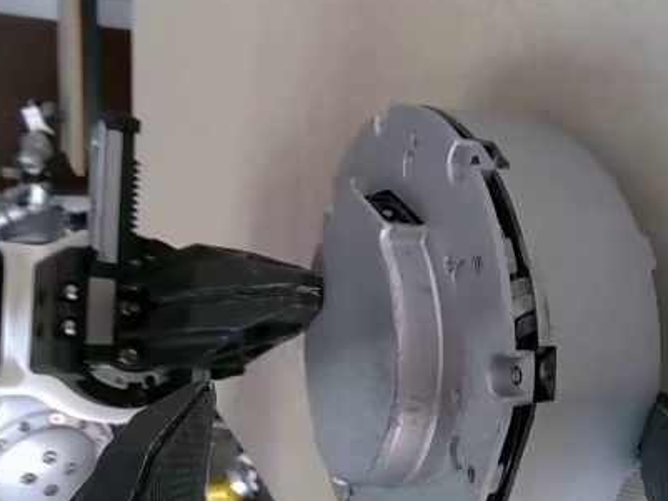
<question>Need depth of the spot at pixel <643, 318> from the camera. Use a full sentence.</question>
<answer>From the lens, the spot at pixel <643, 318> is about 3.6 inches away.</answer>
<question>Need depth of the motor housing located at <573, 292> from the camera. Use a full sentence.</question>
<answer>From the lens, the motor housing located at <573, 292> is about 3.4 inches away.</answer>
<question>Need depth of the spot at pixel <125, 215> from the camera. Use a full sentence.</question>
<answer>From the lens, the spot at pixel <125, 215> is about 7.4 inches away.</answer>
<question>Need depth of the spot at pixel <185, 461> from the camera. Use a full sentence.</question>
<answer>From the lens, the spot at pixel <185, 461> is about 3.3 inches away.</answer>
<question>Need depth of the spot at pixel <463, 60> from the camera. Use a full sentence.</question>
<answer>From the lens, the spot at pixel <463, 60> is about 6.7 inches away.</answer>
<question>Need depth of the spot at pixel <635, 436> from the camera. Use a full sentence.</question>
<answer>From the lens, the spot at pixel <635, 436> is about 3.6 inches away.</answer>
